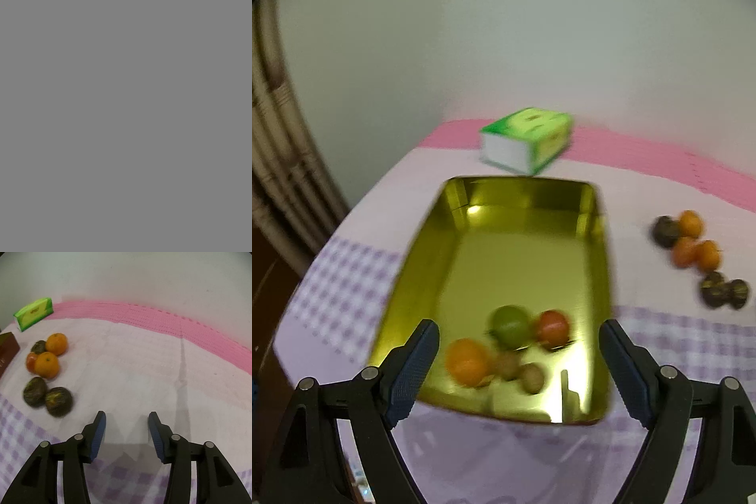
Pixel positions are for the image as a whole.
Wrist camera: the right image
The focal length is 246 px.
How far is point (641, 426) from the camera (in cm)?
14.6
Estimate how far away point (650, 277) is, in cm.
23.4
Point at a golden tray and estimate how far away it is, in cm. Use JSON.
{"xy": [521, 182], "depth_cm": 26.7}
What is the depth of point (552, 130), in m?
0.33
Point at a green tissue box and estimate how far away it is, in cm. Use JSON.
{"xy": [529, 139], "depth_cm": 30.1}
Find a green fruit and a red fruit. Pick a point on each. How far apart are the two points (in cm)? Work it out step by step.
Green fruit: pixel (511, 327), depth ≈ 17.9 cm
Red fruit: pixel (553, 329), depth ≈ 18.0 cm
Gap in the image plane ≈ 3.2 cm
Depth gap = 18.0 − 17.9 = 0.1 cm
Distance = √(gap in the image plane² + depth gap²) = √(3.2² + 0.1²) = 3.2 cm
